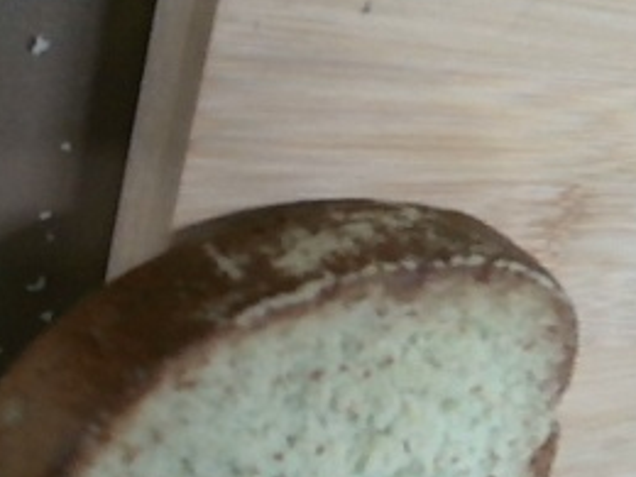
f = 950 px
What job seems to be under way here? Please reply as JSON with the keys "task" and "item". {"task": "slicing or handling bread", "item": "bread"}
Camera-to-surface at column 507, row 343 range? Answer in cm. Approx. 15.4 cm
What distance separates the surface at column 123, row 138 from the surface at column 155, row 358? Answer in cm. Approx. 4.0 cm
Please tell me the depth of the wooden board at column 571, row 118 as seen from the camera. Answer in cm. Approx. 16.9 cm
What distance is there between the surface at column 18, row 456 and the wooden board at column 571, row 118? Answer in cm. Approx. 10.8 cm
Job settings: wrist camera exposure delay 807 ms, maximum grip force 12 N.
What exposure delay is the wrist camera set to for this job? The wrist camera's exposure delay is set to 807 ms.
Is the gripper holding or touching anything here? Nothing that can be seen
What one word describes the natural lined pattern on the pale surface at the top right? Grain
